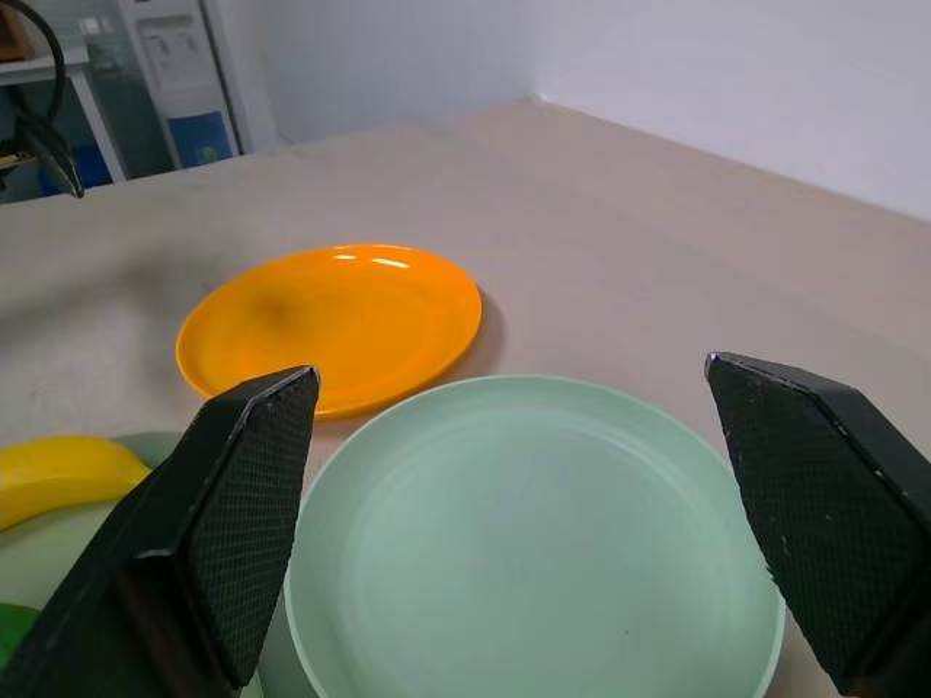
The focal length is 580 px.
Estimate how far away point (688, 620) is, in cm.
21.7
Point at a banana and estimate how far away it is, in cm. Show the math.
Location: (60, 471)
Opposite edges: (57, 436), (75, 503)
Size in the image = sqrt((75 - 57)^2 + (503 - 436)^2) = 69 px
Actual size: about 3.4 cm
Distance from the camera = focal length * actual size / size in the image = 580 * 3.4 / 69 = 28.6 cm
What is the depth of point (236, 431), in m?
0.070
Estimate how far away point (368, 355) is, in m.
0.373
